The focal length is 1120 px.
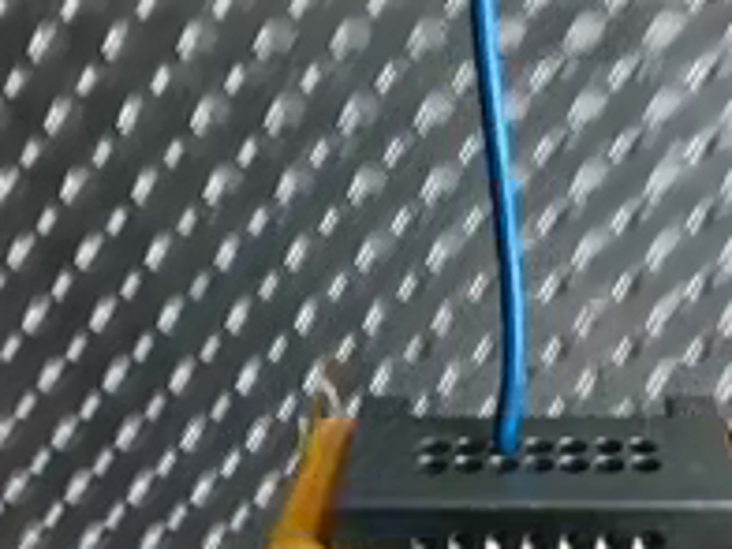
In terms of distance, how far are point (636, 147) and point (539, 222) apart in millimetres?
33

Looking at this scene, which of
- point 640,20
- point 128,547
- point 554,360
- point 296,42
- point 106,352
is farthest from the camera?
point 128,547

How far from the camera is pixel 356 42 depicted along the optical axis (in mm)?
292

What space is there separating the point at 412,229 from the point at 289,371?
59 millimetres

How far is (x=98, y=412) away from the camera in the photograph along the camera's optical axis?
0.353 metres

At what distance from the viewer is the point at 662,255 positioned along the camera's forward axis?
0.297 m

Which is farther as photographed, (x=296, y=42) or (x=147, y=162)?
(x=147, y=162)

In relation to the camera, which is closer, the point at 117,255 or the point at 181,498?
the point at 117,255

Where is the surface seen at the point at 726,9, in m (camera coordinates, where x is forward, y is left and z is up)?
(0.269, -0.088, 0.065)

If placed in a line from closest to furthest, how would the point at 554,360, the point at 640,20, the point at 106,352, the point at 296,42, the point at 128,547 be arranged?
the point at 640,20 < the point at 296,42 < the point at 554,360 < the point at 106,352 < the point at 128,547

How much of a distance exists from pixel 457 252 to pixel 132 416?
11.4 cm

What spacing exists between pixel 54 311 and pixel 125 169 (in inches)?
2.02

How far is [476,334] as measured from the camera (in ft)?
1.040

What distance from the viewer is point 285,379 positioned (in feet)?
1.099

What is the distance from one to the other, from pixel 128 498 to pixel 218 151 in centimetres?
12.0

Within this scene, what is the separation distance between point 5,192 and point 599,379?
0.173m

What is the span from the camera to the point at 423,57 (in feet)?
0.951

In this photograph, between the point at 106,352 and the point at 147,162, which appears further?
the point at 106,352

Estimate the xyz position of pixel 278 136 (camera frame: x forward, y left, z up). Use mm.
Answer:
(307, 23, 37)

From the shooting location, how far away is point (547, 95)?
11.29 inches

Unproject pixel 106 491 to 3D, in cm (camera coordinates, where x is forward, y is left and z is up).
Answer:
(36.4, 8.0, -6.8)

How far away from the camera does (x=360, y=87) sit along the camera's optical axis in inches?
11.67

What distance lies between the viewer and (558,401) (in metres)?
0.320
